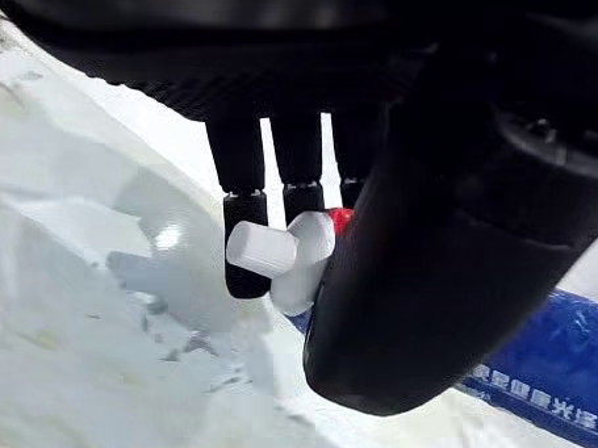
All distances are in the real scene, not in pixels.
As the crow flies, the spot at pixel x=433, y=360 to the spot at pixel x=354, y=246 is 2.2 centimetres.
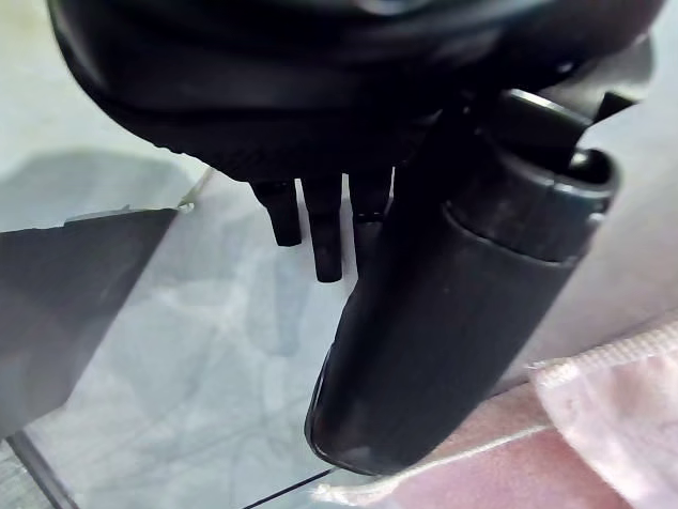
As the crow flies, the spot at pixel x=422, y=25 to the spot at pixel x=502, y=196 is 2.4 centimetres.
